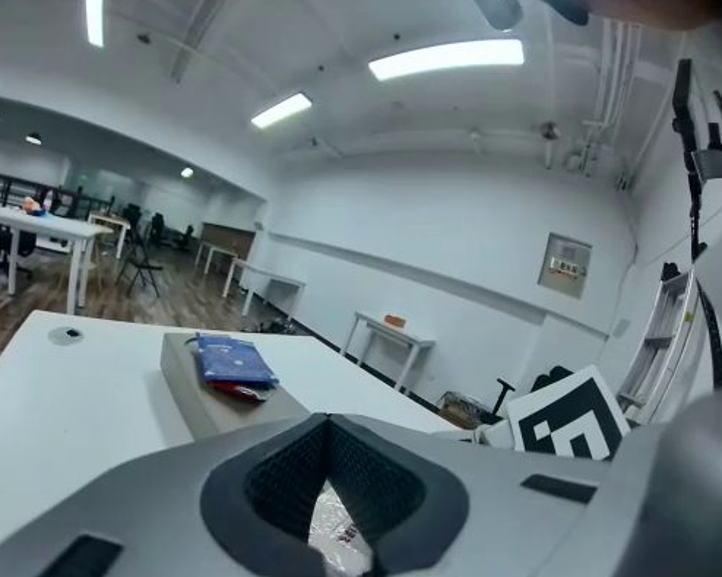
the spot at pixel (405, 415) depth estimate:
0.46 metres
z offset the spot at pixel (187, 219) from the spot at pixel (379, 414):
4.17 metres
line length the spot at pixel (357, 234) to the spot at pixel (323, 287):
0.95 metres
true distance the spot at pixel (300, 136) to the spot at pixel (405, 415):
4.40 metres
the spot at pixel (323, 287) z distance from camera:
3.42 metres
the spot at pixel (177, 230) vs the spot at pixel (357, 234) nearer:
the spot at pixel (357, 234)
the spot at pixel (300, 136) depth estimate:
3.47 metres
